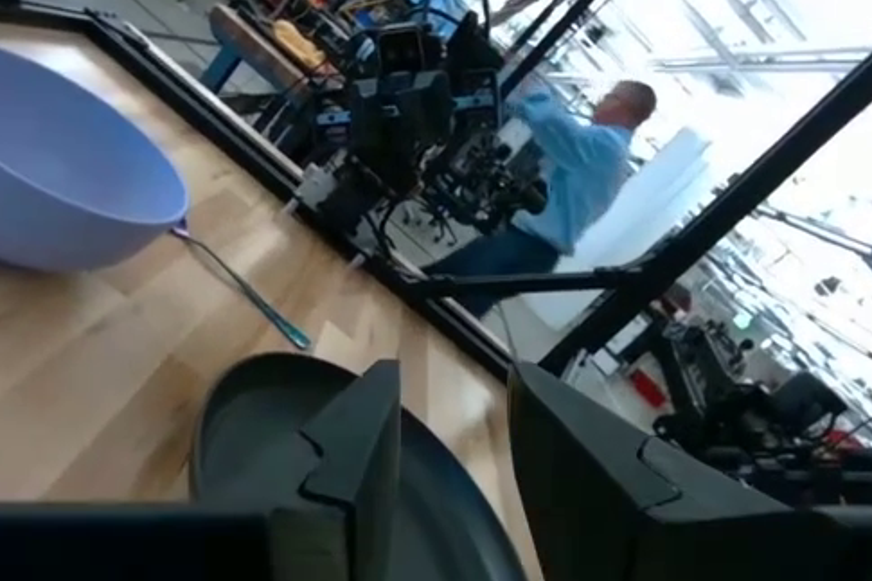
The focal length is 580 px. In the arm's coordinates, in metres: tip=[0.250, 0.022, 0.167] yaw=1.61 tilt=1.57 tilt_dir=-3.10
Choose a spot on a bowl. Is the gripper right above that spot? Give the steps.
Bowl: pixel (0, 191)
Where the gripper would land: below the picture
Offset right in the picture: about -0.155 m
Offset up in the picture: about 0.165 m
Picture right, in the arm's axes = (cos(yaw), sin(yaw)) = (cos(1.61), sin(1.61)) = (-0.039, 0.999)
Picture up, in the arm's axes = (-sin(yaw), cos(yaw)) = (-0.999, -0.039)
Move = offset right * picture right + offset up * picture up = -0.155 * (-0.039, 0.999) + 0.165 * (-0.999, -0.039) = (-0.159, -0.161) m
New position = tip + move = (0.250, 0.022) + (-0.159, -0.161) = (0.091, -0.139) m
Length of the move = sqrt((-0.159)^2 + (-0.161)^2) = 0.226 m
Lined up (within 0.02 m)? 0.226 >= 0.02, so no
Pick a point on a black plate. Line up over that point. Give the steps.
Black plate: pixel (455, 569)
Where the gripper would land: below the picture
Offset right in the picture: about 0.188 m
Offset up in the picture: about 0.217 m
Picture right, in the arm's axes = (cos(yaw), sin(yaw)) = (cos(1.61), sin(1.61)) = (-0.039, 0.999)
Picture up, in the arm's axes = (-sin(yaw), cos(yaw)) = (-0.999, -0.039)
Move = offset right * picture right + offset up * picture up = 0.188 * (-0.039, 0.999) + 0.217 * (-0.999, -0.039) = (-0.224, 0.179) m
New position = tip + move = (0.250, 0.022) + (-0.224, 0.179) = (0.026, 0.201) m
Length of the move = sqrt((-0.224)^2 + 0.179^2) = 0.287 m
Lined up before the move (within 0.02 m)? 0.287 >= 0.02, so no
